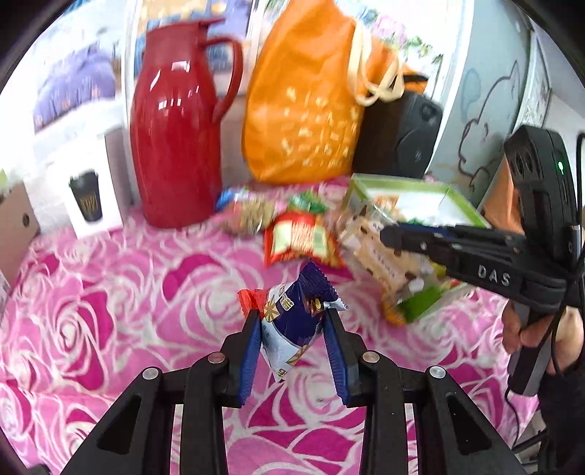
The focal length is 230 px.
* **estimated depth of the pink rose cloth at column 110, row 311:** 7 inches.
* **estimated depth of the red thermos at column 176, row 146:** 9 inches.
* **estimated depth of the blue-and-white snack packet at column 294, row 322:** 4 inches.
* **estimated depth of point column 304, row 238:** 10 inches.
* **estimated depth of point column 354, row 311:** 9 inches.
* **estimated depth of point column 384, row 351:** 8 inches.
